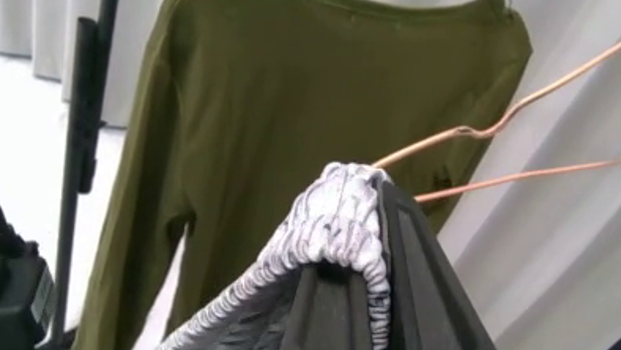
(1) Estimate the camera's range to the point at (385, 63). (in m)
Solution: 0.477 meters
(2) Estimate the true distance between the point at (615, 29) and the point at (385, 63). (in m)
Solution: 0.608 meters
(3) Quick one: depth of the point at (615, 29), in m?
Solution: 0.863 meters
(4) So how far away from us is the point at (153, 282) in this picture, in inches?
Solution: 21.5 inches
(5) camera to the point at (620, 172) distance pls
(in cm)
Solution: 91.6 centimeters
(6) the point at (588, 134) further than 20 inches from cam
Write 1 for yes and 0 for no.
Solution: 1
